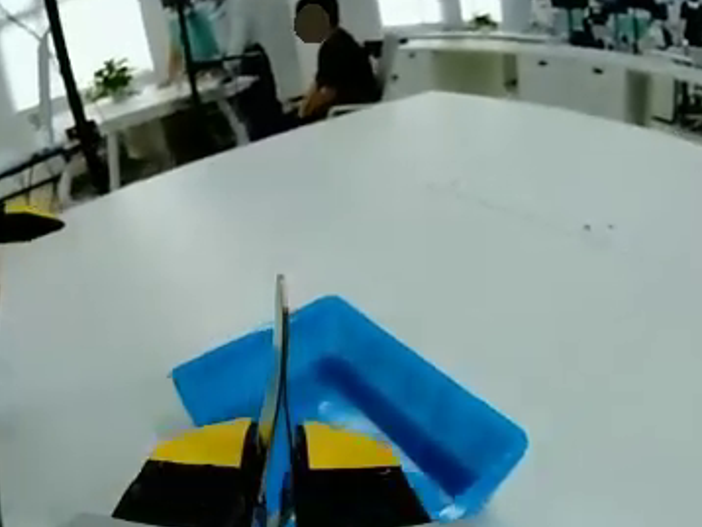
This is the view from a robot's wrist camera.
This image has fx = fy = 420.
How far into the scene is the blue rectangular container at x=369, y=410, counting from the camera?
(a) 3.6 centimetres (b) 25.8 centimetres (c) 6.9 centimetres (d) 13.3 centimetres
b
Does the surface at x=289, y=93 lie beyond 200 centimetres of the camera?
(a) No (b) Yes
b
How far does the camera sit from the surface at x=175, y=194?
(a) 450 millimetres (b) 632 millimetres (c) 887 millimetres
b
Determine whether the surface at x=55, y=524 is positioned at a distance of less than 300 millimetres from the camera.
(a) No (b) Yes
b
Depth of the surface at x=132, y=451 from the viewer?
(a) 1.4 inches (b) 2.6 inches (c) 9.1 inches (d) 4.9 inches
c
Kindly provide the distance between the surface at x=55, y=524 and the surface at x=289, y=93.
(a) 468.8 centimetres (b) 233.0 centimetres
a
